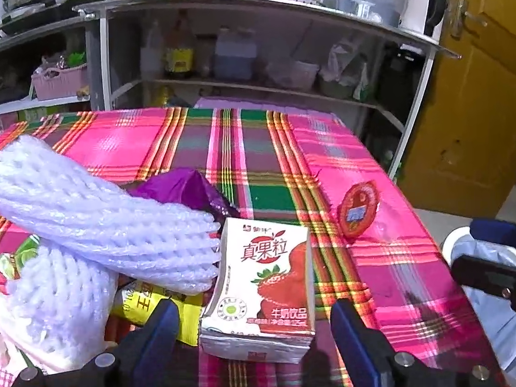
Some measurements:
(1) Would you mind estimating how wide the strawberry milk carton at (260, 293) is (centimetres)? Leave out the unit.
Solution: 4.7
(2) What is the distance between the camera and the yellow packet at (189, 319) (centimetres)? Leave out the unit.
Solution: 14.3
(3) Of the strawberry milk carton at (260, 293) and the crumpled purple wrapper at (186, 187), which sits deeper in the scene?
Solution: crumpled purple wrapper
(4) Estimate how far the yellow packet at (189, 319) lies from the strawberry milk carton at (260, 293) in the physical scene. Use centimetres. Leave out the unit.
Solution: 4.3
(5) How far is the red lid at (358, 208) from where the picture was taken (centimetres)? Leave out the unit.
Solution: 20.0
